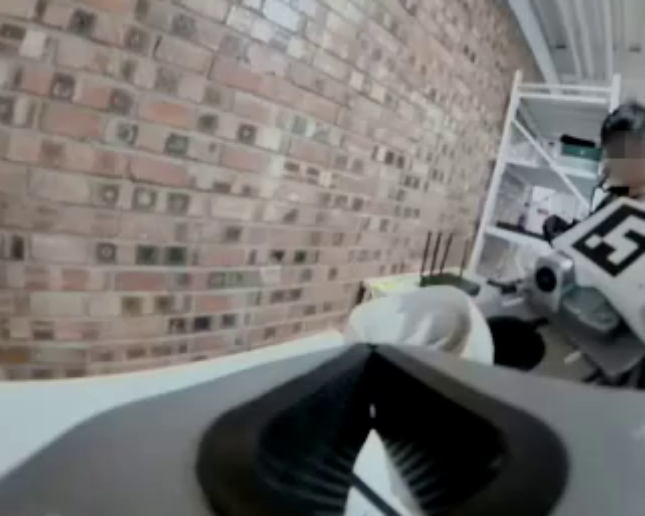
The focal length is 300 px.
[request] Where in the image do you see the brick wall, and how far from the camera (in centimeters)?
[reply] column 147, row 89, 49.3 cm
